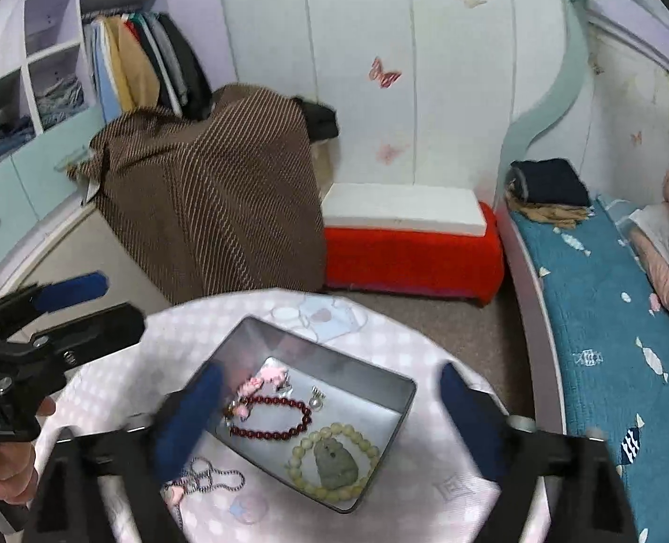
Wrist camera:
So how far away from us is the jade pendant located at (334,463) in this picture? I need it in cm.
Approximately 18.5cm.
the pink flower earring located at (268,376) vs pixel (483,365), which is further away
Pixel (483,365).
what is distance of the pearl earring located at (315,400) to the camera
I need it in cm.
Approximately 23.0cm.
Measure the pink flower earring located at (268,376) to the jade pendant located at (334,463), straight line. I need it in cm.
Approximately 10.0cm.
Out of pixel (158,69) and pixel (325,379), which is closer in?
Pixel (325,379).
